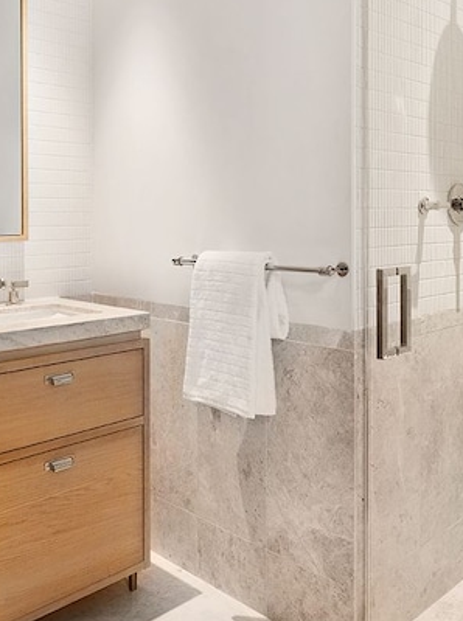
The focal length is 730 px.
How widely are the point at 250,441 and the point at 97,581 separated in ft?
1.97

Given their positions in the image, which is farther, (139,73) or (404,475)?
(139,73)

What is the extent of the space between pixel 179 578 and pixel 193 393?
69 centimetres

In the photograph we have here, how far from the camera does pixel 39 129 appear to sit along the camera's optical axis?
8.47 feet

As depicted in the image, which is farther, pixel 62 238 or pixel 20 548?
pixel 62 238

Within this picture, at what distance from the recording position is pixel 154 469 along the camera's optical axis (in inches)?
105

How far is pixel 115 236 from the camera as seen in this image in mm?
2683

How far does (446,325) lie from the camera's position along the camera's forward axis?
188cm

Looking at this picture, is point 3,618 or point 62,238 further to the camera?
point 62,238

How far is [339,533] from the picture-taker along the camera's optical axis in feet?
6.66

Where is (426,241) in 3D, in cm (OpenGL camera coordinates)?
(50, 18, -187)

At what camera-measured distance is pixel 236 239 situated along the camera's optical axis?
7.26ft

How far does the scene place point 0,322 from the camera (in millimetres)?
2259

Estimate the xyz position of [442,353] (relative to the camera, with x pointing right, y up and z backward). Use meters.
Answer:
(0.53, -0.10, -1.90)

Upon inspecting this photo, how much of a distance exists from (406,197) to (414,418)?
577mm

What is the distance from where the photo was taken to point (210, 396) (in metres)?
2.17

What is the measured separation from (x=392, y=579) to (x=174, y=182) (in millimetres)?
1338

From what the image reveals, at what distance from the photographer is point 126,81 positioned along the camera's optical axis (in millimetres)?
2552

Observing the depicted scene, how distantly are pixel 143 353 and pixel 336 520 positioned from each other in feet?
2.40

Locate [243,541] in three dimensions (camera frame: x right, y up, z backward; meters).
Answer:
(0.03, -0.68, -2.32)

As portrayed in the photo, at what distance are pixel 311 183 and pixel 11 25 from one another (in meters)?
1.28
